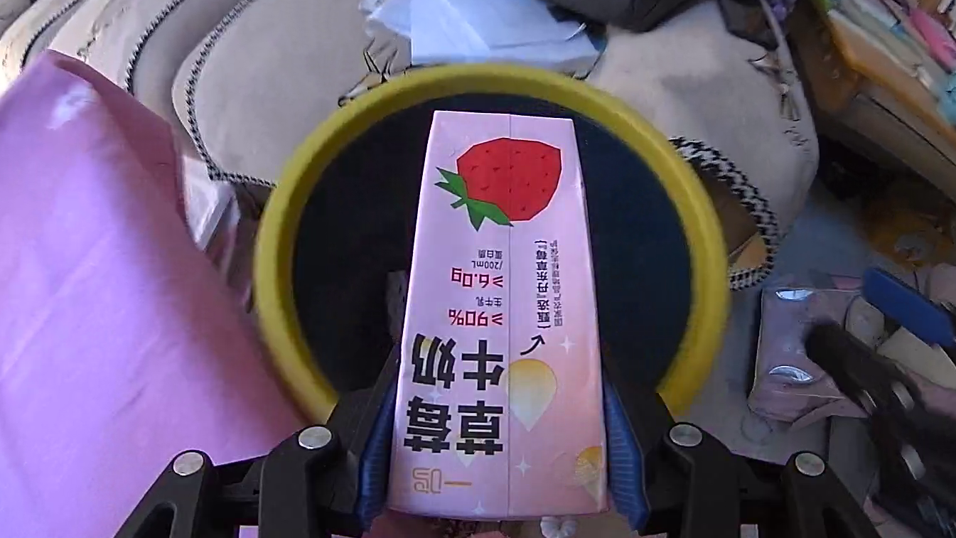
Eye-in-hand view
Question: Of the yellow-rimmed bin at (700,234) and the strawberry milk carton at (501,320), which lies nearer to the camera?
Answer: strawberry milk carton

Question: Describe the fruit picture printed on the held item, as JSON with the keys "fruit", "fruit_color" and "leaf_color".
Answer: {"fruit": "strawberry", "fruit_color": "red", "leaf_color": "green"}

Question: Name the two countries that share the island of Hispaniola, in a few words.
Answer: Haiti and the Dominican Republic

Question: Planning a pinch grasp: is the strawberry milk carton at (501,320) narrower than the 10 cm finger gap?
Answer: Yes

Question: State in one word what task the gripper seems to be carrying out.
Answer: Disposal

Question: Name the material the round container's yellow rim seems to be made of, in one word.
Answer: Plastic

